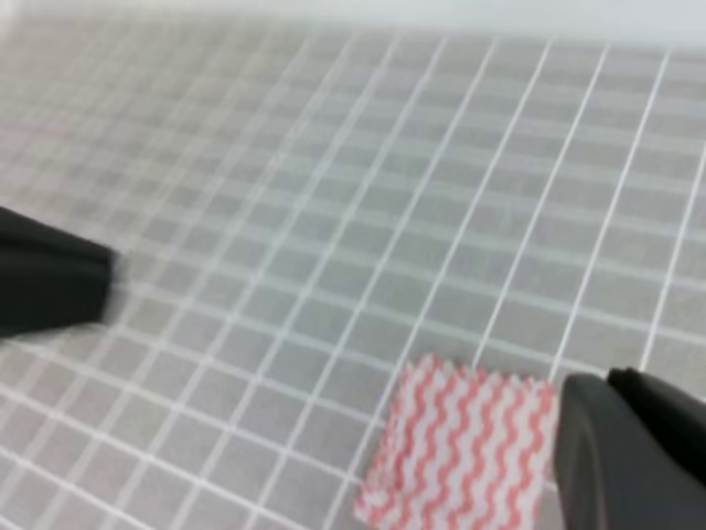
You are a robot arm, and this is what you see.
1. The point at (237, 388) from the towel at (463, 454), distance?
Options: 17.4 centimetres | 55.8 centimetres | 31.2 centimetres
17.4 centimetres
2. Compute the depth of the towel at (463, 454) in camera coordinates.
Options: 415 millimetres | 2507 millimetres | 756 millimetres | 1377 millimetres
415 millimetres
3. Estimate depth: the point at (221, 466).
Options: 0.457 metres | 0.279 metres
0.457 metres
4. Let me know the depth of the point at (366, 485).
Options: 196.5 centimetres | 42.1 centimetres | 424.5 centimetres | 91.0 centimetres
42.1 centimetres
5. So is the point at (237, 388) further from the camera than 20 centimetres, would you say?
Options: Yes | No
Yes
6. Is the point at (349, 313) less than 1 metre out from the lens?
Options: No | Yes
Yes
